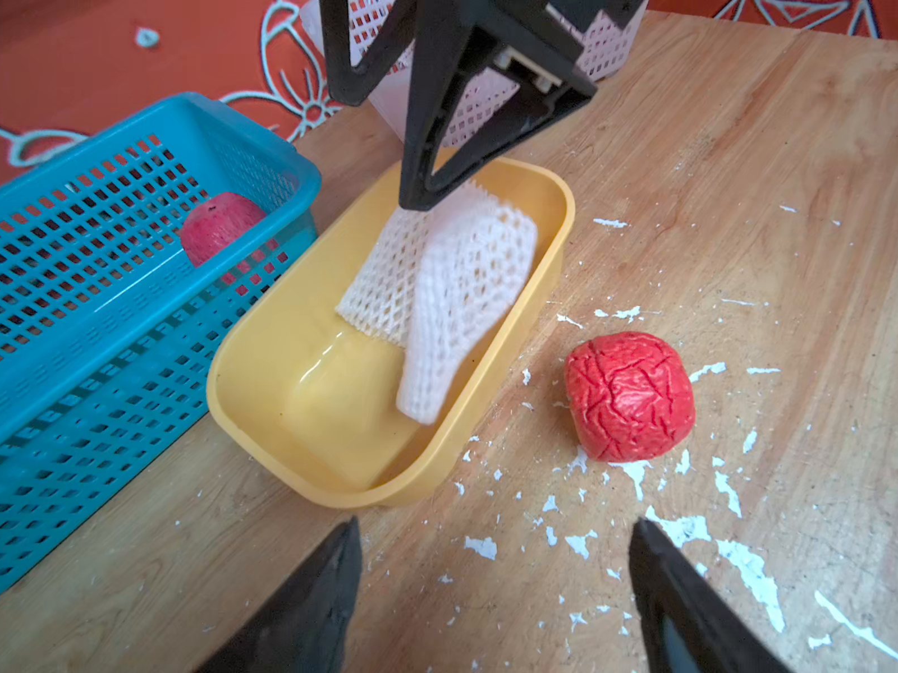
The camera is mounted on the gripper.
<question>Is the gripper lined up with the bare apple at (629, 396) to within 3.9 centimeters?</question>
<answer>no</answer>
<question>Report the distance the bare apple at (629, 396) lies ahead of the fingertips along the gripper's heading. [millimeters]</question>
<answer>83 millimeters</answer>
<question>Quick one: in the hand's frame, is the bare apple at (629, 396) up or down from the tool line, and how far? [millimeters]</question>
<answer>down by 21 millimeters</answer>
